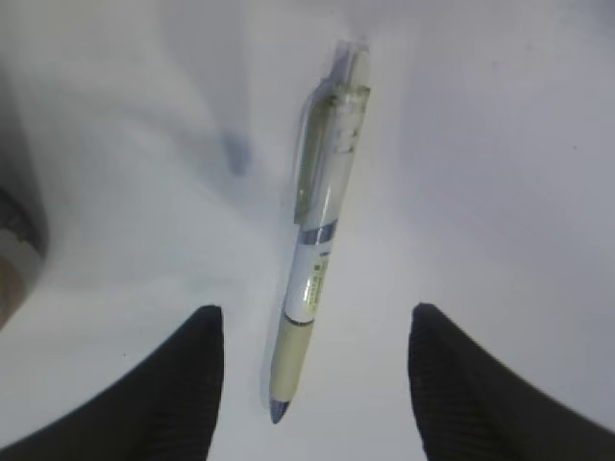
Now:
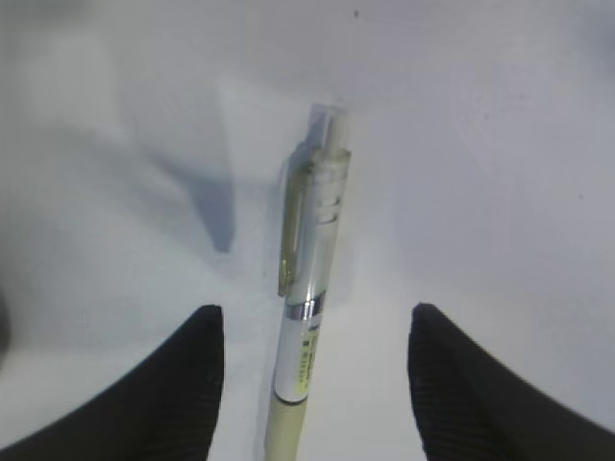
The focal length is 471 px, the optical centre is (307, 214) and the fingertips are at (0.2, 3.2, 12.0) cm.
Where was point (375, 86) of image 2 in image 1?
[396, 27]
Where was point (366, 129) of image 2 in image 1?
[385, 68]
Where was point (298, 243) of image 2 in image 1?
[315, 173]
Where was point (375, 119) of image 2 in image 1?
[394, 59]
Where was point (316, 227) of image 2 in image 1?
[334, 156]
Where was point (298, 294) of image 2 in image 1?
[313, 220]
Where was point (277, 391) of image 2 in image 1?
[287, 312]
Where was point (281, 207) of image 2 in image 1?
[301, 143]
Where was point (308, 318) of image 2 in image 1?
[320, 244]
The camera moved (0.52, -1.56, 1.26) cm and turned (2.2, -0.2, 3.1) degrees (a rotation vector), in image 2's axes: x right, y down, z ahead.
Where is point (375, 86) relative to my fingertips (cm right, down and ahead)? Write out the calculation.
Same point in image 1: (396, 27)
Lens distortion: small
Without the rotation = (396, 27) rotated by (-2.2, 0.2, -3.1) degrees = (387, 43)
Shift in y = 43 − 86 = -43 px
Pixels from centre = 43 − 214 = -171 px
Depth = (focal length × move down − pixels from centre × move ahead) ÷ shift = (471 × (-1.56) − (-171) × 1.26) ÷ (-43) = (-734.76 − (-215.46)) ÷ (-43) = -519.3 ÷ (-43) = 12.1 cm
Right of the camera = (x − centre x) × depth ÷ focal length = (375 − 307) × 12.1 ÷ 471 = 1.7 cm
Down from the camera = (y − centre y) × depth ÷ focal length = (86 − 214) × 12.1 ÷ 471 = -3.3 cm
From the fingertips = (right, down, depth) − fingertips = (1.7, -3.3, 12.1) − (0.2, 3.2, 12.0) = (1.5, -6.5, 0.1) cm
Would the fingertips close on that exact spot? no
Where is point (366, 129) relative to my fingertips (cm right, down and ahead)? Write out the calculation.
Same point in image 1: (385, 68)
Lens distortion: small
Without the rotation = (385, 68) rotated by (-2.2, 0.2, -3.1) degrees = (378, 84)
Shift in y = 84 − 129 = -45 px
Pixels from centre = 84 − 214 = -130 px
Depth = (focal length × move down − pixels from centre × move ahead) ÷ shift = (471 × (-1.56) − (-130) × 1.26) ÷ (-45) = (-734.76 − (-163.8)) ÷ (-45) = -570.96 ÷ (-45) = 12.7 cm
Right of the camera = (x − centre x) × depth ÷ focal length = (366 − 307) × 12.7 ÷ 471 = 1.6 cm
Down from the camera = (y − centre y) × depth ÷ focal length = (129 − 214) × 12.7 ÷ 471 = -2.3 cm
From the fingertips = (right, down, depth) − fingertips = (1.6, -2.3, 12.7) − (0.2, 3.2, 12.0) = (1.4, -5.5, 0.7) cm
Would the fingertips close on that exact spot? no
